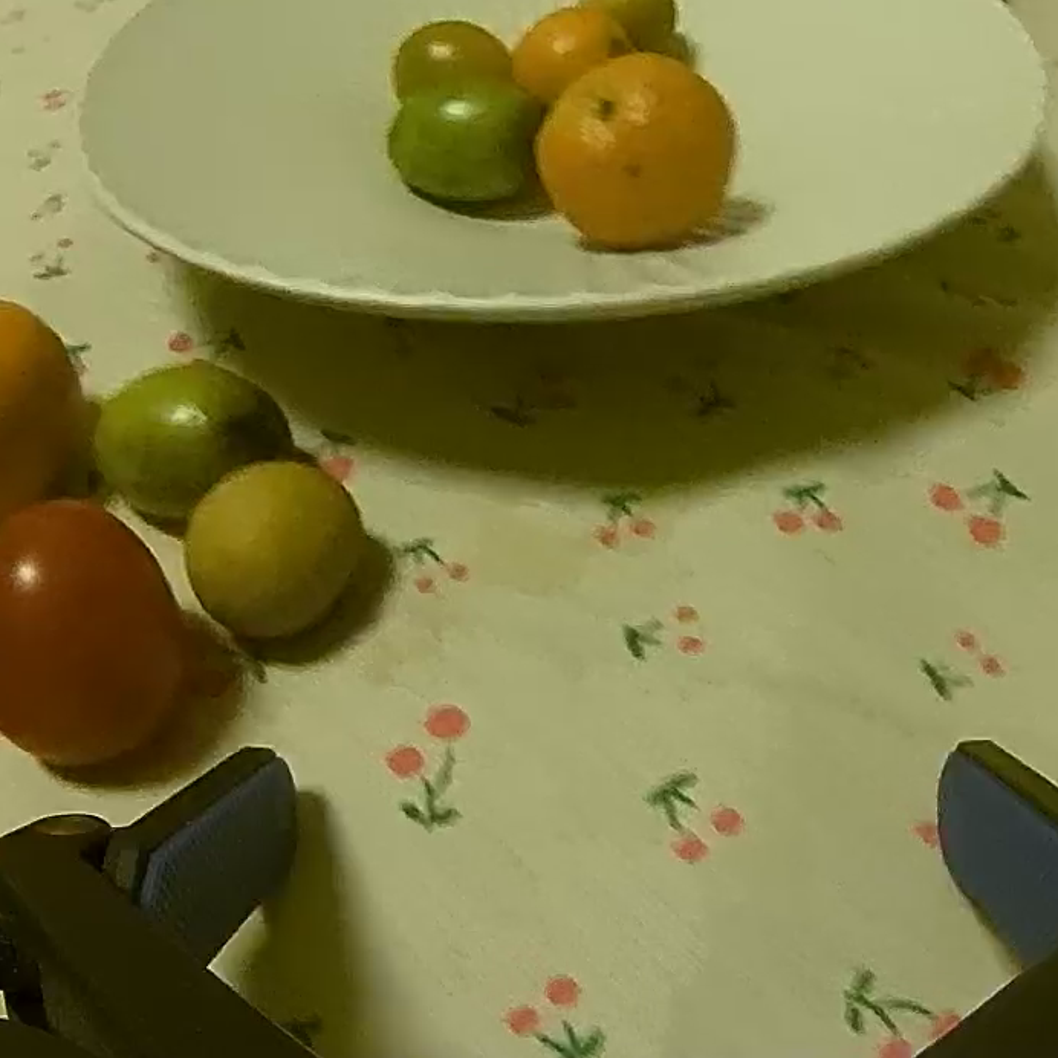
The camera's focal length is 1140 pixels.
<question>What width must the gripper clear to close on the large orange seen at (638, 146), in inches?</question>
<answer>Roughly 1.4 inches.</answer>
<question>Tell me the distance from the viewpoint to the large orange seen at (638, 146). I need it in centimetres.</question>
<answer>Roughly 19.3 centimetres.</answer>
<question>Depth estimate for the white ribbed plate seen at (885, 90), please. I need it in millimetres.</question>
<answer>Roughly 247 millimetres.</answer>
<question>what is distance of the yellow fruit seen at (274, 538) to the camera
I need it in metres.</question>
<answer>Roughly 0.162 metres.</answer>
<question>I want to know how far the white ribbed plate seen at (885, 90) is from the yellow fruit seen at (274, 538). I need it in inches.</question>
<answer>Roughly 6.8 inches.</answer>
